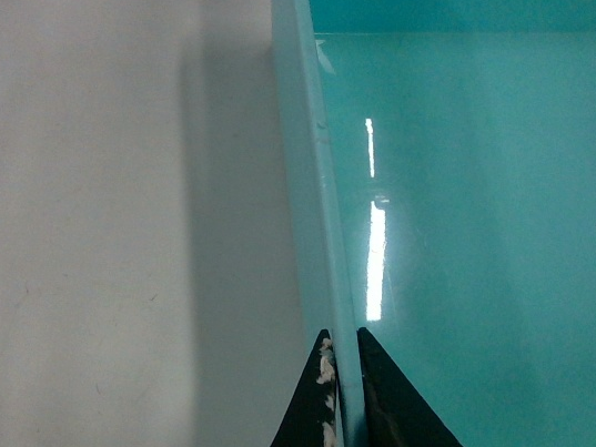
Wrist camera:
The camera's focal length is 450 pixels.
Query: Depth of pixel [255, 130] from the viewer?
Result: Approximately 20.7 cm.
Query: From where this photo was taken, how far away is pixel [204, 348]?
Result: Approximately 17.1 cm.
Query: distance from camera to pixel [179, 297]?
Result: Approximately 17.7 cm.
